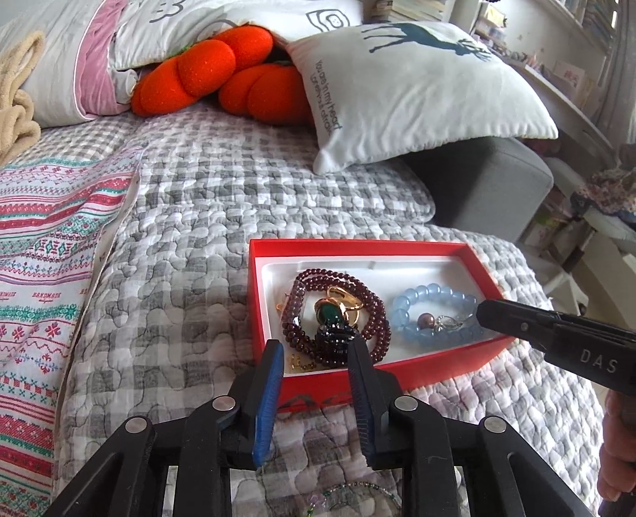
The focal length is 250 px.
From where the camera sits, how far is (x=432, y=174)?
0.44 m

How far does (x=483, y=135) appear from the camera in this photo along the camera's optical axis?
33.8 centimetres

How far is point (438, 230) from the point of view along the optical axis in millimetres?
353

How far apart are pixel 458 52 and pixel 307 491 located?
0.56 m

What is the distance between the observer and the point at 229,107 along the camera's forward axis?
530 mm

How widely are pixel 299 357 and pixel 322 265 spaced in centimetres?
7.0

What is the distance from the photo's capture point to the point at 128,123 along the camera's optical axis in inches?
20.65

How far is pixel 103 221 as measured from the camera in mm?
265

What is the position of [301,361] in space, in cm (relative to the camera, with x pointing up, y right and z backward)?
(-4.9, -0.9, -14.7)

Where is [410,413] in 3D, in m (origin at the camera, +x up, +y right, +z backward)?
(-0.041, 0.025, -0.071)

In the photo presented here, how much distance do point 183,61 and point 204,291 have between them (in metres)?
0.52

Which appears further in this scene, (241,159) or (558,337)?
(241,159)

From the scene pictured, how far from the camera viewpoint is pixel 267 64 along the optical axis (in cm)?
52.9

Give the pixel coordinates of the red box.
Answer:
[398,374]

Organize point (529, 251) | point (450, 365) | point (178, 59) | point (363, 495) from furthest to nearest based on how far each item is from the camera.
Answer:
point (529, 251)
point (178, 59)
point (450, 365)
point (363, 495)

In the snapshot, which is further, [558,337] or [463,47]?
[463,47]

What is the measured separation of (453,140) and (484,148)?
0.05 meters

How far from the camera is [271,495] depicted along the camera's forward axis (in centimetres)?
12.1
